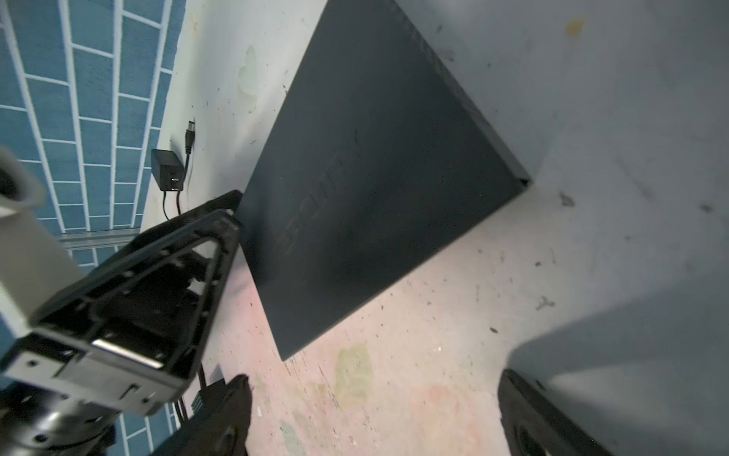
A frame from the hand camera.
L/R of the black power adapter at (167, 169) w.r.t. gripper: left
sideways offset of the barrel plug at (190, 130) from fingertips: left 8 in
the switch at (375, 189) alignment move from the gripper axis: right 0 in, up 2 in
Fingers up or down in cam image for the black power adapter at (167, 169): up
